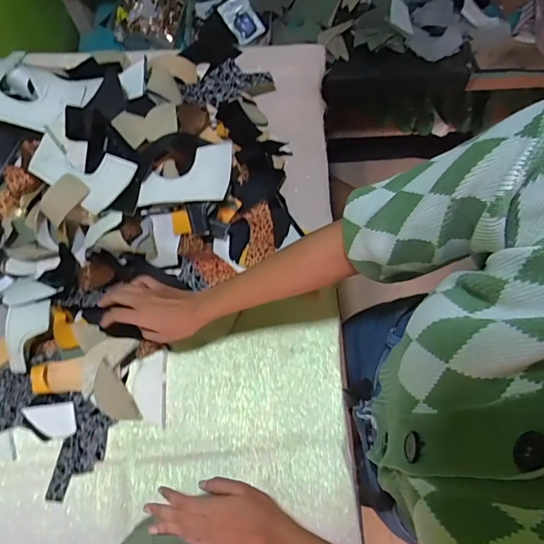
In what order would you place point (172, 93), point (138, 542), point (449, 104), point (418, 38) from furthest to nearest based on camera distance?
point (449, 104) > point (418, 38) > point (172, 93) > point (138, 542)

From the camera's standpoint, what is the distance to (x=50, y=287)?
66.2 centimetres

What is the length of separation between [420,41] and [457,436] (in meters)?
1.015

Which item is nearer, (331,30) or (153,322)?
(153,322)

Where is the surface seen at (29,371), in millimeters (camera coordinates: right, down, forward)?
(-360, 147, 648)

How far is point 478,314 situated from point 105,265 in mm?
561

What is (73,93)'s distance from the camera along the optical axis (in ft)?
2.424

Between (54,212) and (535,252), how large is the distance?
674 mm

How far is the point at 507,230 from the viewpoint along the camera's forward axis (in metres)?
0.257

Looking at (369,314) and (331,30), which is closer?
(369,314)

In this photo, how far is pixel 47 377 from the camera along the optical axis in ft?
2.158

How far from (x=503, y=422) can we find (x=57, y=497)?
624mm

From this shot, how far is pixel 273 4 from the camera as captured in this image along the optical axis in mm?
1062

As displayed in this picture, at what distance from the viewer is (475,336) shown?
258 millimetres

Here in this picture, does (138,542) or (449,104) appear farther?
(449,104)

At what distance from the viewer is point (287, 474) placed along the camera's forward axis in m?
0.631

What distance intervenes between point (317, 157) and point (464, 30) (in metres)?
0.554

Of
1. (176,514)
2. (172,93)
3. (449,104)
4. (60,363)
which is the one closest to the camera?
(176,514)

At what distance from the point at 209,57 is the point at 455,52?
568 millimetres

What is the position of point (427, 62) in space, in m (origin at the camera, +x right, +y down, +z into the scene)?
(0.361, -0.486, 1.013)

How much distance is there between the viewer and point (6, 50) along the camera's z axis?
2.776 feet

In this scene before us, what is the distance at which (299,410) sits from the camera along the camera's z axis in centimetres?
66.7

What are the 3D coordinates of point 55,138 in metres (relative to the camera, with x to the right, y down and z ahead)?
(-0.352, -0.216, 0.710)
